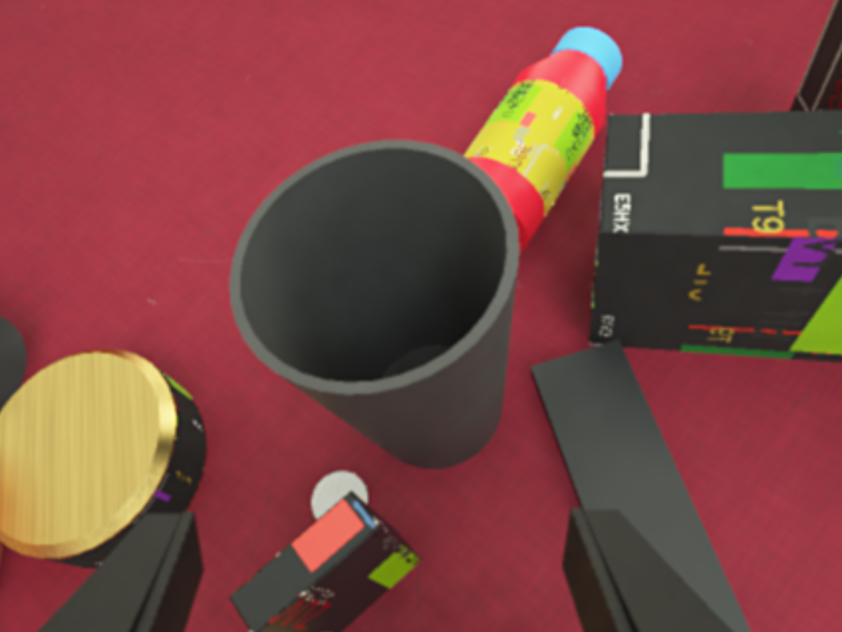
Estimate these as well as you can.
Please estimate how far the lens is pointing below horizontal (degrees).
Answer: 60°
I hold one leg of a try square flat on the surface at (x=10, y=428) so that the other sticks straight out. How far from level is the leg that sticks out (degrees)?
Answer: 90°
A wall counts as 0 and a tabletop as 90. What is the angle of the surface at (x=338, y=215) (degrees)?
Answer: 6°
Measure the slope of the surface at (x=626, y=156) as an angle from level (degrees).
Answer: 0°
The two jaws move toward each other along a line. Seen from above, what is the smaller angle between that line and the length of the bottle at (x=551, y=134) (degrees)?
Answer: 56°
